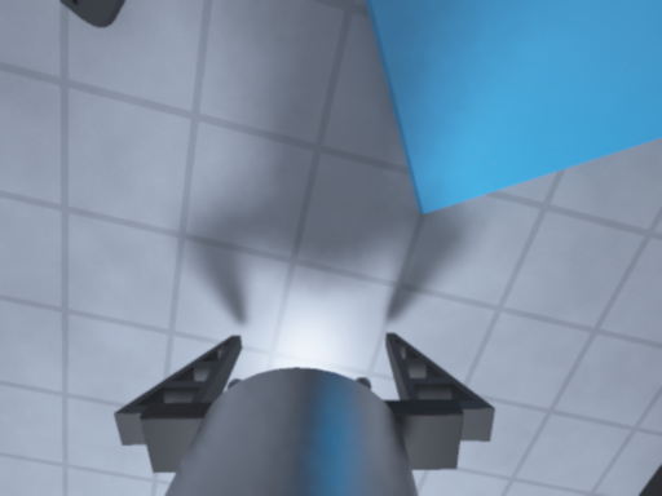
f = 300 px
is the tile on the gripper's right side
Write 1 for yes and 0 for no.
1
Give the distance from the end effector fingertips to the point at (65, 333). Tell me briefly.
My estimate: 12.1 centimetres.
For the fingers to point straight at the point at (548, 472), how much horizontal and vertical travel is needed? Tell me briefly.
13.2 centimetres right and 9.2 centimetres down, then it's aligned.
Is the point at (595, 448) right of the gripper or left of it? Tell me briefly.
Right for the point at (595, 448).
